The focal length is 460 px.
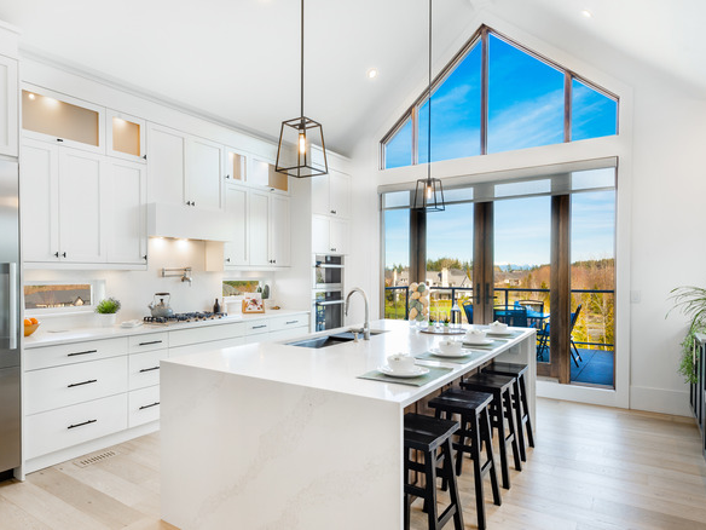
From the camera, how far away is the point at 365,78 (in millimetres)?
5458

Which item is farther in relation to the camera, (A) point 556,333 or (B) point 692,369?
(A) point 556,333

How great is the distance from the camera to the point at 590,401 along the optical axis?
15.7 ft

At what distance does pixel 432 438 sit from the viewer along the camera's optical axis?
206 cm

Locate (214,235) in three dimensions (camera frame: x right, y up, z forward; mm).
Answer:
(-1383, 295, 4504)

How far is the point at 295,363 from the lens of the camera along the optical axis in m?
2.33

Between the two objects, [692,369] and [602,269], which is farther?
[602,269]

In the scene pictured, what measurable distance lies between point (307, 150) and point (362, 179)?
141 inches

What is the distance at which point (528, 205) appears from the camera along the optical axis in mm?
5129

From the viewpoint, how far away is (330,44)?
4.75 m

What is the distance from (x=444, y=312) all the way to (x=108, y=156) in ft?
12.8

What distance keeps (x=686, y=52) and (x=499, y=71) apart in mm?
1973

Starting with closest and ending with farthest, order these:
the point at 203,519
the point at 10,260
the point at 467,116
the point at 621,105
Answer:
the point at 203,519 < the point at 10,260 < the point at 621,105 < the point at 467,116

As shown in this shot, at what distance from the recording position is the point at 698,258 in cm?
433

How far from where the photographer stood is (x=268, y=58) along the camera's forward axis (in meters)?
4.50

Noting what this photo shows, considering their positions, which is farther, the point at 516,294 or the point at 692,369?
the point at 516,294

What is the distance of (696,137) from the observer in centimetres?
433

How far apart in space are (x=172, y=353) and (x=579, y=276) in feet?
13.5

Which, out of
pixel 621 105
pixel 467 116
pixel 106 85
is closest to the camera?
pixel 106 85

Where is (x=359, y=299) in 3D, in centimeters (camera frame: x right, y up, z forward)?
(8, -46, 609)

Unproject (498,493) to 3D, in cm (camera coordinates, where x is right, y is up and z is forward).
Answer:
(84, -132, 269)

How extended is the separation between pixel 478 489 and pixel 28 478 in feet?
9.35

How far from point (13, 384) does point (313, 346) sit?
195 cm
